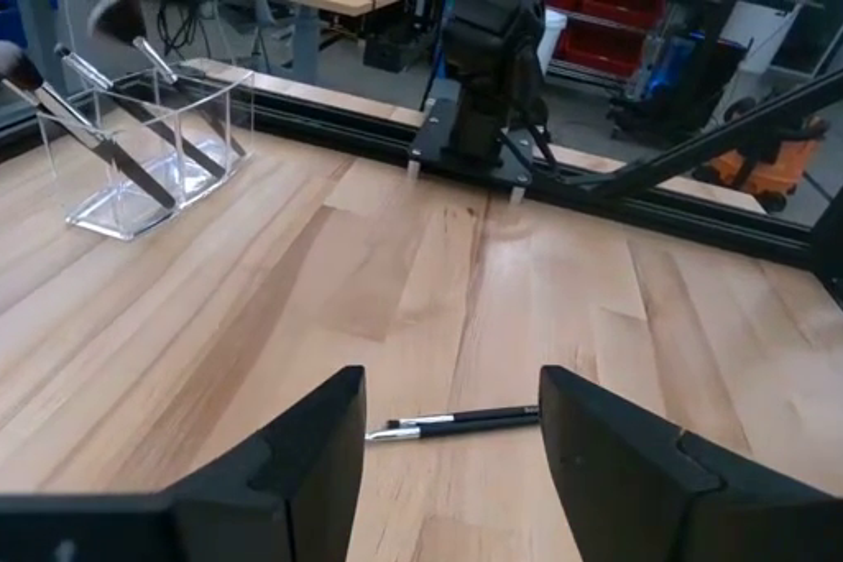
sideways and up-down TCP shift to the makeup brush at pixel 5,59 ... left 23 centimeters; up 8 centimeters
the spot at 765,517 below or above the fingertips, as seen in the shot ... below
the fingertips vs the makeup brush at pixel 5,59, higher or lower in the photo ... lower
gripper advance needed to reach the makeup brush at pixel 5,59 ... 22 centimeters
